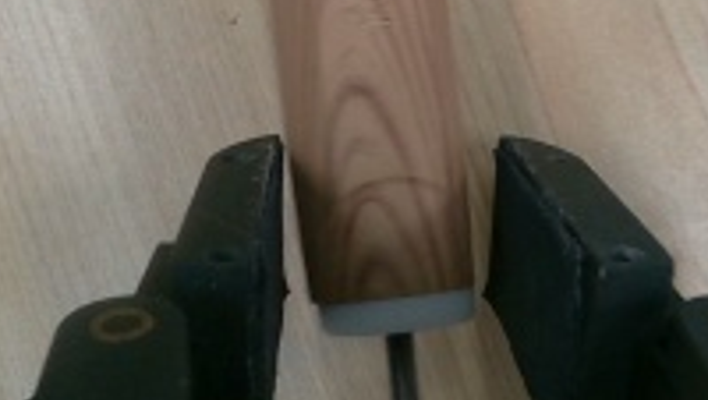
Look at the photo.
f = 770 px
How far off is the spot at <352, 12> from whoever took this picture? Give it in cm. 9.7
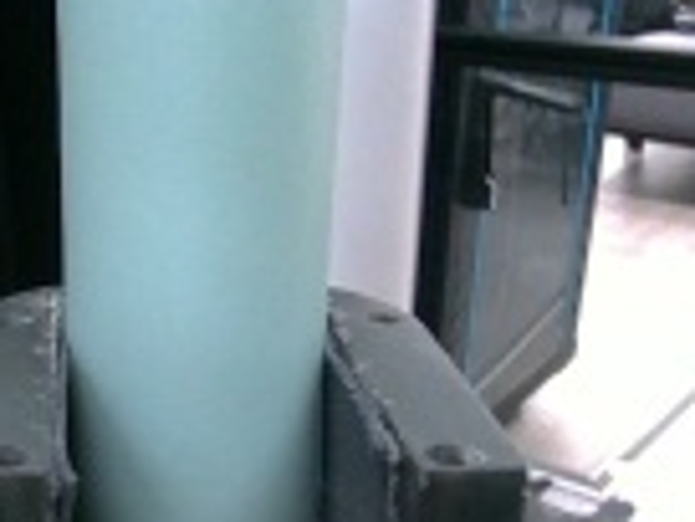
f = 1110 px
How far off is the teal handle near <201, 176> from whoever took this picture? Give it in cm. 8.5
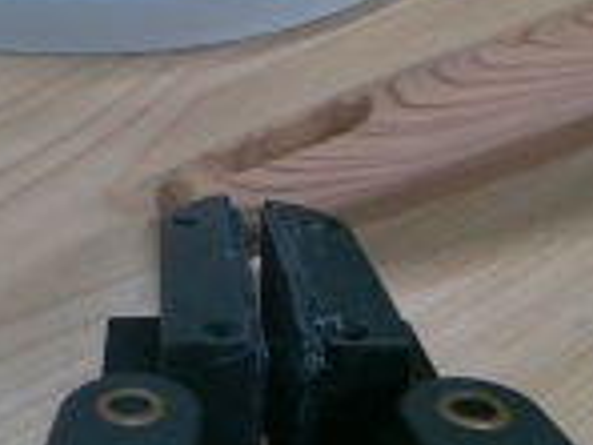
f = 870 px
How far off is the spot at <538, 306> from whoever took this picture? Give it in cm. 12.7
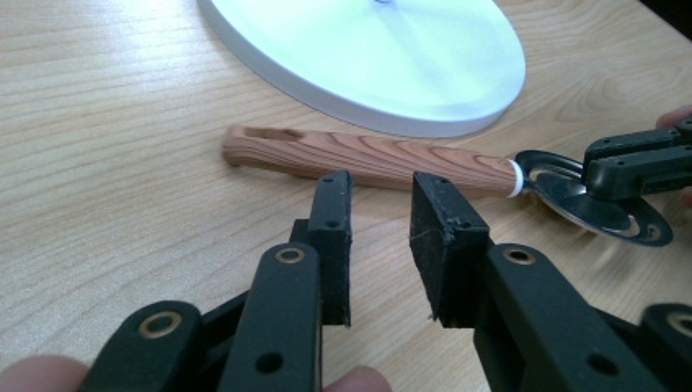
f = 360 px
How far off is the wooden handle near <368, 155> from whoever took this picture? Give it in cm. 12.6
